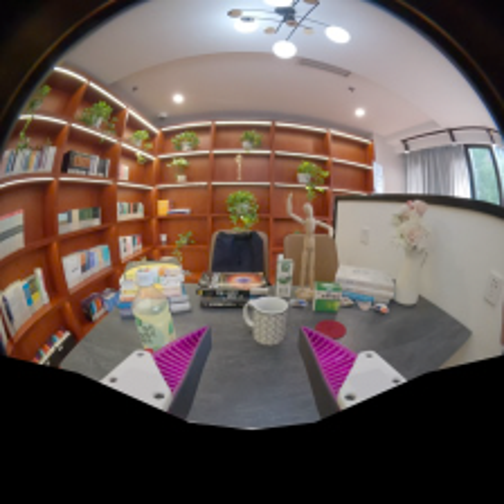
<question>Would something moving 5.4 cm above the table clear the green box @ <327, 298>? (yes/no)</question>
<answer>no</answer>
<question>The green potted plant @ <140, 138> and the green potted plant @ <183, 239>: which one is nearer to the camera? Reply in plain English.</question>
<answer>Closer: the green potted plant @ <140, 138></answer>
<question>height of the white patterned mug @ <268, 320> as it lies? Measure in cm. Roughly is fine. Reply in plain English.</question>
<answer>It's 9 cm tall.</answer>
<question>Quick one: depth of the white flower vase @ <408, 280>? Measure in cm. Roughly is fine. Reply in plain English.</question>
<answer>That's 53 cm.</answer>
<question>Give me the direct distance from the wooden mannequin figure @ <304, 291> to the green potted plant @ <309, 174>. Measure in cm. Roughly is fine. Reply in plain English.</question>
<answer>Somewhere around 208 cm.</answer>
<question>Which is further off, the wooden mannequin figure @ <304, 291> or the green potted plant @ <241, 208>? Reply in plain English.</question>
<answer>My answer is the green potted plant.</answer>
